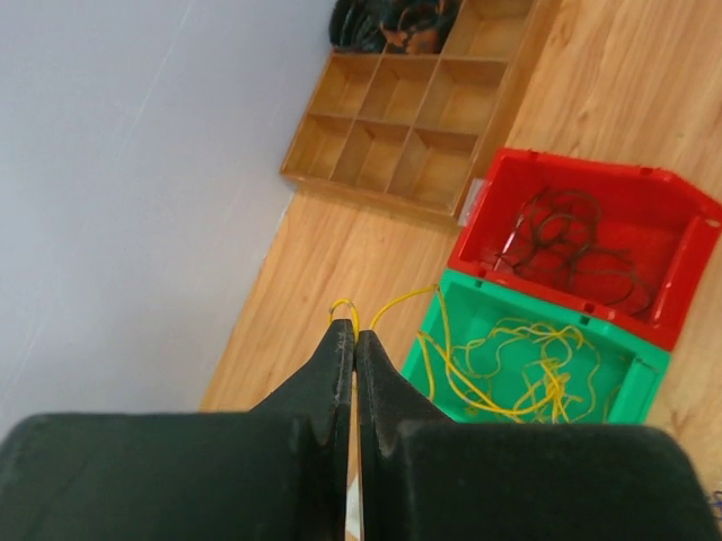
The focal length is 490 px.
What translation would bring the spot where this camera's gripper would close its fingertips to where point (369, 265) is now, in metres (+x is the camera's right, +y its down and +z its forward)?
(0.011, -0.026, 0.424)

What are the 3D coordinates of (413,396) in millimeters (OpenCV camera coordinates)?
(10, 24, 92)

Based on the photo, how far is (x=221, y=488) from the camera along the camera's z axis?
3.1 centimetres

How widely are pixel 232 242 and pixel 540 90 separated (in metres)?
0.403

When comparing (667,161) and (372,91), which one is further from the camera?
(372,91)

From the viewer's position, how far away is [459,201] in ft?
1.570

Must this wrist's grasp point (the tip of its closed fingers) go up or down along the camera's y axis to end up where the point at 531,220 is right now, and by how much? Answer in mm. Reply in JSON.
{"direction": "up", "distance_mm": 69}

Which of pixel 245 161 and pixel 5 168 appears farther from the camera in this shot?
pixel 245 161

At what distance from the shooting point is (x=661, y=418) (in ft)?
1.247

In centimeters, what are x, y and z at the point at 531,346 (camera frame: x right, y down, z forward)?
(15.7, 7.0, 44.6)

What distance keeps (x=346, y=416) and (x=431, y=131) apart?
487 millimetres

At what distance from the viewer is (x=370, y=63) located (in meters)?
0.606

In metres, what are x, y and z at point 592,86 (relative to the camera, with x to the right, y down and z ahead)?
(0.233, -0.185, 0.488)

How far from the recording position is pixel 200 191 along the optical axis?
0.568 metres

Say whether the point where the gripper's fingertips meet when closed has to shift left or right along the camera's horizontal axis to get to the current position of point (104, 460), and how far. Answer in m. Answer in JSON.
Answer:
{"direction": "left", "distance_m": 0.016}

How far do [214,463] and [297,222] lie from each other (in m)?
0.634

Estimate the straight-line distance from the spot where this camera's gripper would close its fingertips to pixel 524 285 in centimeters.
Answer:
27.3

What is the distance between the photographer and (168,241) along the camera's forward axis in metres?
0.557

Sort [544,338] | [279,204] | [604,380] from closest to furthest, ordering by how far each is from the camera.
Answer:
[604,380], [544,338], [279,204]

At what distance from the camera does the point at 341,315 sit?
576 millimetres

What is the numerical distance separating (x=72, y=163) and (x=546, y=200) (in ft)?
1.473

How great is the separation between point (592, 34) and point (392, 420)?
0.555 meters

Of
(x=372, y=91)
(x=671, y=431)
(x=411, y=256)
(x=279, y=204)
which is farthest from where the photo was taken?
(x=279, y=204)

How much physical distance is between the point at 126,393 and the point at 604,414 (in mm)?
511

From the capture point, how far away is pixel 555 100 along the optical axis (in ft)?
1.660

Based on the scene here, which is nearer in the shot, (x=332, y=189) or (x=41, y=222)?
(x=41, y=222)

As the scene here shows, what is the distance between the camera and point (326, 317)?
0.587 metres
